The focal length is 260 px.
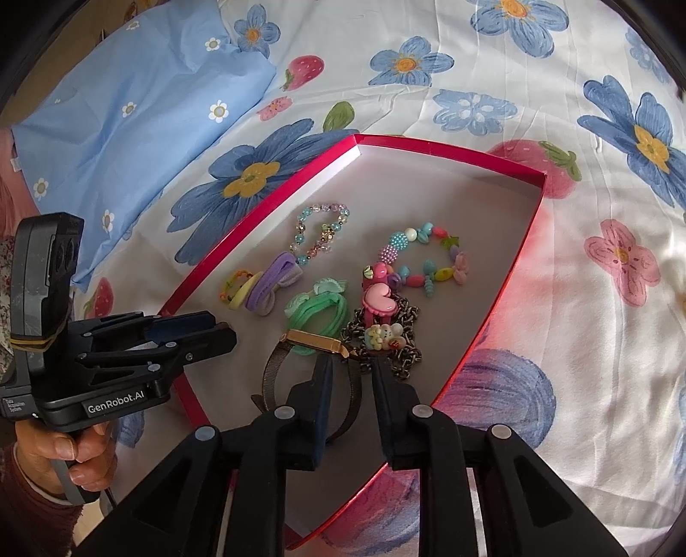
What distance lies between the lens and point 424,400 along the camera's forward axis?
0.116 metres

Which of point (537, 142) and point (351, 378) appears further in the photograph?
point (537, 142)

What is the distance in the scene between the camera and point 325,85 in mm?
371

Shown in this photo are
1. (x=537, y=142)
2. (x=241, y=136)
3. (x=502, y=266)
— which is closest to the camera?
(x=502, y=266)

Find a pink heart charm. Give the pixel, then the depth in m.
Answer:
(380, 300), 0.139 m

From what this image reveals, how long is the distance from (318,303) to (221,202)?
0.738ft

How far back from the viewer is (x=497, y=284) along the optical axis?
0.138m

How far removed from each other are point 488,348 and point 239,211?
10.62 inches

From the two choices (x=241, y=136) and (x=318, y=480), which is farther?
(x=241, y=136)

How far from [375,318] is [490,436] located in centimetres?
8.9

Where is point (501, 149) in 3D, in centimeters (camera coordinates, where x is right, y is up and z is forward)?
(16.2, 15.0, 21.3)

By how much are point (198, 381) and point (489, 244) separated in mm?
222

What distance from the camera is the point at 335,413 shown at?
0.408 feet

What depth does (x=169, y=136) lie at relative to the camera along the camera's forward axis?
1.171 ft

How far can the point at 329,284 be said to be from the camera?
0.511 feet

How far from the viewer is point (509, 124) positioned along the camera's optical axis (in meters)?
0.220

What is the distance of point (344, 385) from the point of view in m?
0.132

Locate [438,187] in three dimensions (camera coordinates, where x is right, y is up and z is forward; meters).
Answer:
(0.075, 0.087, 0.199)
